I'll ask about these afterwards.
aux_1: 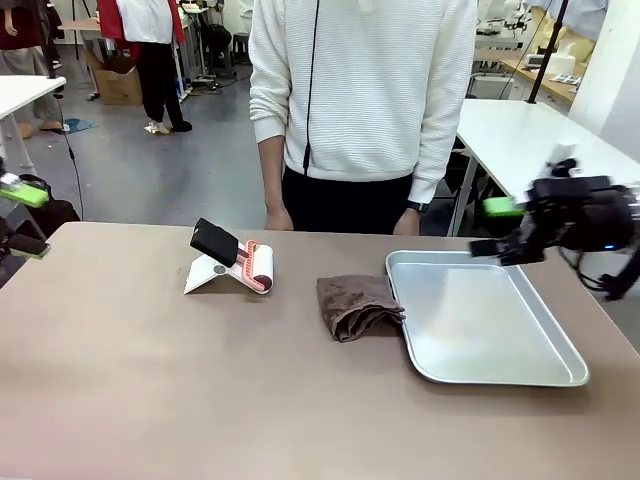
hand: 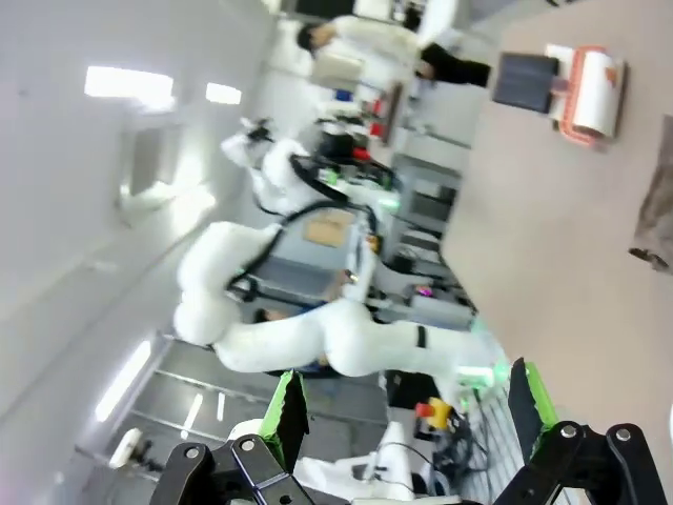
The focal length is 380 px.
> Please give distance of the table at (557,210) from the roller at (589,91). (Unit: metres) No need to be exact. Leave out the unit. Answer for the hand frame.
0.2
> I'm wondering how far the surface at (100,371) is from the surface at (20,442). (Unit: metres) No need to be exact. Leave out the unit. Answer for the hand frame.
1.0
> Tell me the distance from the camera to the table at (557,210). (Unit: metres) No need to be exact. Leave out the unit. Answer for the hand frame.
0.5
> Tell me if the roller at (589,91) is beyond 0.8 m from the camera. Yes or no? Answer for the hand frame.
No
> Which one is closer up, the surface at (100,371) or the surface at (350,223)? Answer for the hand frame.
surface at (100,371)
